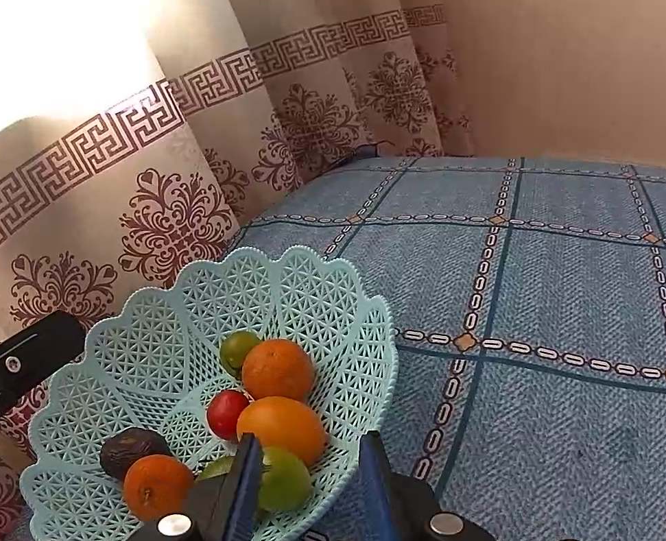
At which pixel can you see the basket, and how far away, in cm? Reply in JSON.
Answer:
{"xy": [356, 331], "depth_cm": 21.8}

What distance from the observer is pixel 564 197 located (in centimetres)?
32.9

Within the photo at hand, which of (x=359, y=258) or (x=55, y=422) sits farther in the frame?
(x=359, y=258)

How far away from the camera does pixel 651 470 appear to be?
0.14 m

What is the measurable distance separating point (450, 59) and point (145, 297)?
91.1 cm

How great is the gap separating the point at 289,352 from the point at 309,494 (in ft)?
0.27

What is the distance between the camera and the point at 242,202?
19.56 inches

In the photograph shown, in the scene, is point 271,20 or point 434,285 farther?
point 271,20

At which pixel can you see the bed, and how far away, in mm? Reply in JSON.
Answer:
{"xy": [589, 310], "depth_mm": 220}

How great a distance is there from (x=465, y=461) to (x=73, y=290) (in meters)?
0.37

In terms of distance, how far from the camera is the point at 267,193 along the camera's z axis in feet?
1.60

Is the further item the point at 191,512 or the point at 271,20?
the point at 271,20

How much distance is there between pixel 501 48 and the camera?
84.9 cm

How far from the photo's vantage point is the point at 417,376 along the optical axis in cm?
22.2

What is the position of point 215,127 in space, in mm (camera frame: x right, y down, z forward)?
(-129, -165, 446)

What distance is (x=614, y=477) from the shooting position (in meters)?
0.14

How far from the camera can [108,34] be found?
0.30 meters

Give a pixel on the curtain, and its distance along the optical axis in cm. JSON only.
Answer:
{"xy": [176, 173], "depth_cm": 36.7}

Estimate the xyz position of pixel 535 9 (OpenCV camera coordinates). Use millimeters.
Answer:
(456, -610, 746)
